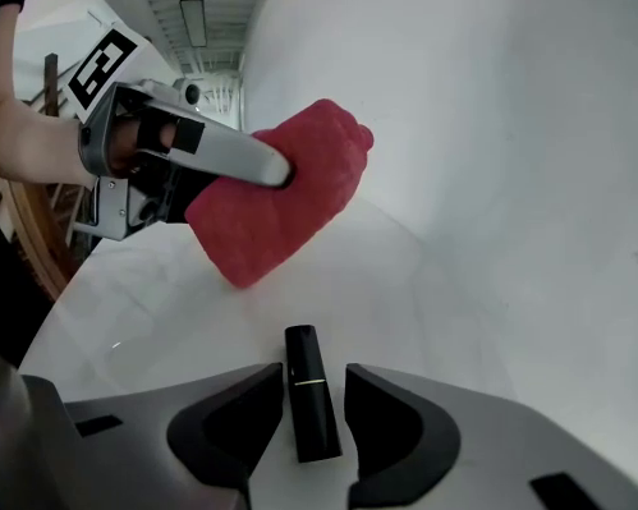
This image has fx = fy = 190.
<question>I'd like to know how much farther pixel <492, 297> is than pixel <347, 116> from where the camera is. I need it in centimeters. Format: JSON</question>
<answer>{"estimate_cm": 9.0}</answer>
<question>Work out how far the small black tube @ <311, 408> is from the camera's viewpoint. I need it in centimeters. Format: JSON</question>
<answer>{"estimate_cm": 8.6}</answer>
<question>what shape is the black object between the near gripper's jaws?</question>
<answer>It's a long, narrow tube-like shape.</answer>
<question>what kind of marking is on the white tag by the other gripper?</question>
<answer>Black-and-white square marker pattern</answer>
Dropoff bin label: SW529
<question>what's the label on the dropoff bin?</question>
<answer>The dropoff bin label is SW529.</answer>
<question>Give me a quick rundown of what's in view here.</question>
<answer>A hand-operated gripper is holding a folded red cloth above a white table. A black tube-like object with a thin light band lies between the jaws of the near gripper. A white wall or panel fills the right side, and an arm is visible at the upper left.</answer>
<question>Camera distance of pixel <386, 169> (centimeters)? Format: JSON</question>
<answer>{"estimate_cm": 35.6}</answer>
